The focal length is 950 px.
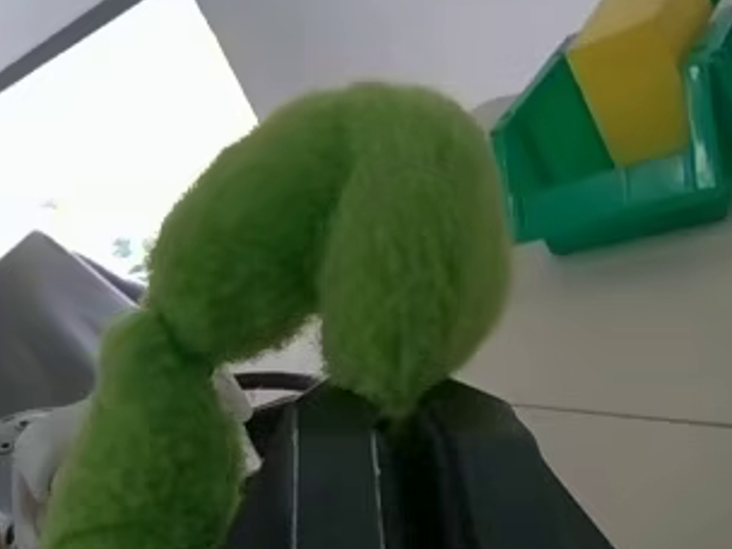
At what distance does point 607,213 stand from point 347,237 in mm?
433

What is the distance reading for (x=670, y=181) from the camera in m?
0.49

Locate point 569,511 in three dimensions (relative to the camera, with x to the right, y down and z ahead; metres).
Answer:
(0.015, 0.018, 0.072)

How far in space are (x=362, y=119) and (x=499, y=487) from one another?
0.140 ft

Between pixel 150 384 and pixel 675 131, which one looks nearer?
pixel 150 384

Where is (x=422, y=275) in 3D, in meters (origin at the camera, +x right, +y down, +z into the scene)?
(0.005, 0.000, 0.090)

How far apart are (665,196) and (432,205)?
426 millimetres

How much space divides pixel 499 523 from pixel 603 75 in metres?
0.49

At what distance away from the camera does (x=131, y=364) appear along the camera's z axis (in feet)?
0.35

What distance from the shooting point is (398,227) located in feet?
0.30

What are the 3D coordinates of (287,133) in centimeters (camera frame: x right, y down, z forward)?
(-0.9, -1.5, 10.4)

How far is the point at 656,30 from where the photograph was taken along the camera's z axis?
0.51m

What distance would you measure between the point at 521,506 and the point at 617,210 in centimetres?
45.2

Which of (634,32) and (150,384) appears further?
(634,32)

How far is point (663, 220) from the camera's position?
507mm

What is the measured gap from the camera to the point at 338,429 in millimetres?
81

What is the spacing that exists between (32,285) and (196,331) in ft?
3.32

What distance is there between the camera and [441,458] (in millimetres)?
77

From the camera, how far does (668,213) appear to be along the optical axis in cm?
50.0

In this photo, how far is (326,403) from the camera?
8.7 centimetres
